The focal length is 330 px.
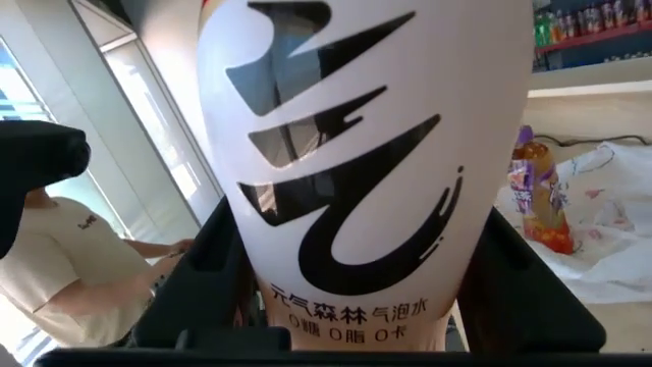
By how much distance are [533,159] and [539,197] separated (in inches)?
2.34

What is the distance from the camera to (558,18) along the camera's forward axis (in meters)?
2.198

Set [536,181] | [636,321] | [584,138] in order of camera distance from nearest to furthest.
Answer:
1. [636,321]
2. [536,181]
3. [584,138]

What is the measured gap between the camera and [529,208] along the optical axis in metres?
0.510

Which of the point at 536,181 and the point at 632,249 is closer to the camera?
the point at 632,249

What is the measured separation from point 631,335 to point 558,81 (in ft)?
1.950

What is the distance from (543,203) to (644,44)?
8.224 feet

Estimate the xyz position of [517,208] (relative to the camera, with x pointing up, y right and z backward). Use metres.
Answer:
(-0.042, 0.335, -0.568)

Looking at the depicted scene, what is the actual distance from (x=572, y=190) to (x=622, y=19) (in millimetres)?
2232

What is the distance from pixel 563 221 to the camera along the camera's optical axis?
51.4cm

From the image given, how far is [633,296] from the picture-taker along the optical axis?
363 millimetres

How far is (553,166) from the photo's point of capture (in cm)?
49.4

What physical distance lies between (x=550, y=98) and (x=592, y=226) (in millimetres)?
457

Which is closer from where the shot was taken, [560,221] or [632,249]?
[632,249]

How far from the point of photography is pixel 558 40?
2260mm

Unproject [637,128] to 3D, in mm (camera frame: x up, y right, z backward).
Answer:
(115, 656, -685)

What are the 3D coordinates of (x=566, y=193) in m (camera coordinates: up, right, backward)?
(-0.016, 0.415, -0.558)

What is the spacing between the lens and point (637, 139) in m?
0.697

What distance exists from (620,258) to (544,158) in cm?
16.3

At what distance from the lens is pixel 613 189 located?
53.3cm

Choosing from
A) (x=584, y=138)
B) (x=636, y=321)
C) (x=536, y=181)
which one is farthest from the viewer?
(x=584, y=138)

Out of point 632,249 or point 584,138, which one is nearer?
point 632,249

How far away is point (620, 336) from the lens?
0.362m
